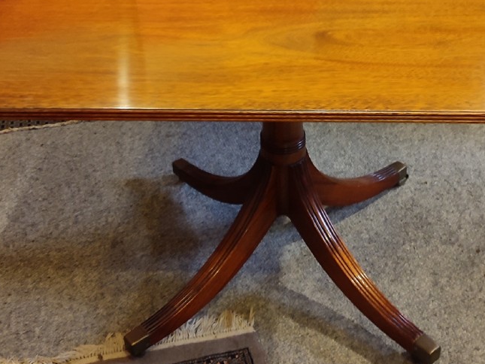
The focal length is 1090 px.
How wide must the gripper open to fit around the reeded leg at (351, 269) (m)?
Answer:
I'd put it at 0.060 m.
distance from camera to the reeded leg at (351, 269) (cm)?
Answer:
About 217.2 cm.
